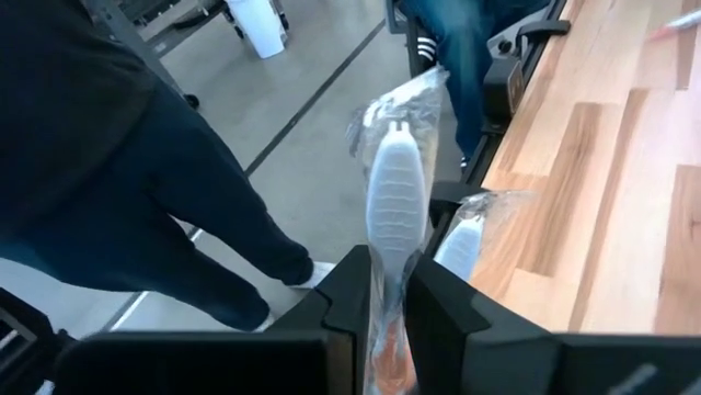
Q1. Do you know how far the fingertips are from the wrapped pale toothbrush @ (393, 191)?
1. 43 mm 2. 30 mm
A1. 2. 30 mm

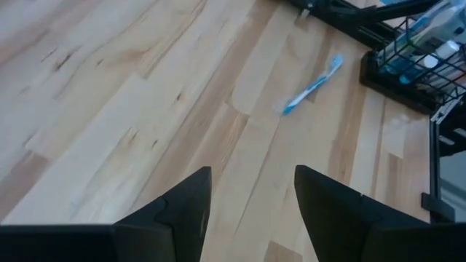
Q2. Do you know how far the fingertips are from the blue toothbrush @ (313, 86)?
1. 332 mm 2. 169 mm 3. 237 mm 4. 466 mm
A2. 1. 332 mm

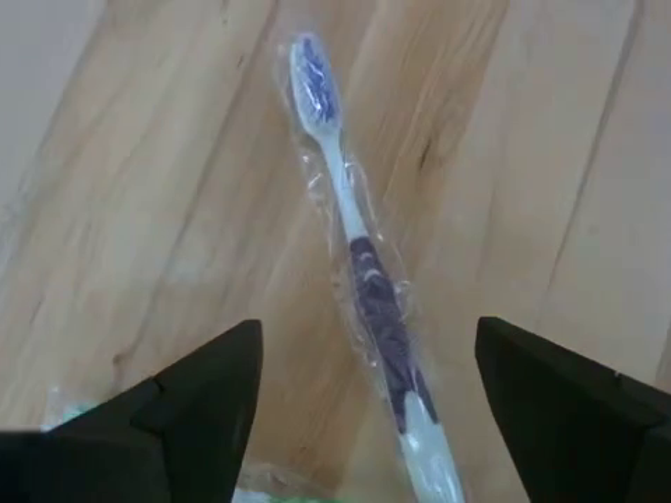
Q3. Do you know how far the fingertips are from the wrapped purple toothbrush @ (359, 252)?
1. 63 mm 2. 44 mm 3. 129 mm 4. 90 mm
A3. 2. 44 mm

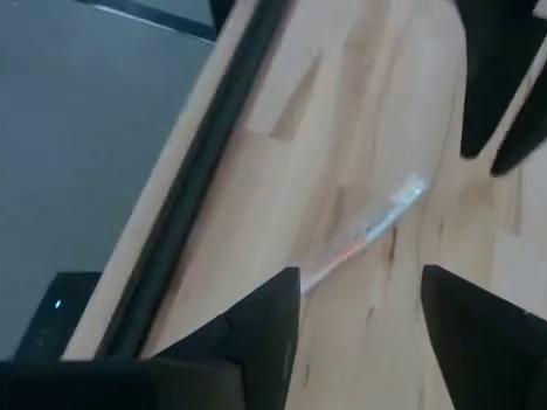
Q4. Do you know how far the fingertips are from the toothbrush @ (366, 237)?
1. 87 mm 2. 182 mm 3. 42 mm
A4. 2. 182 mm

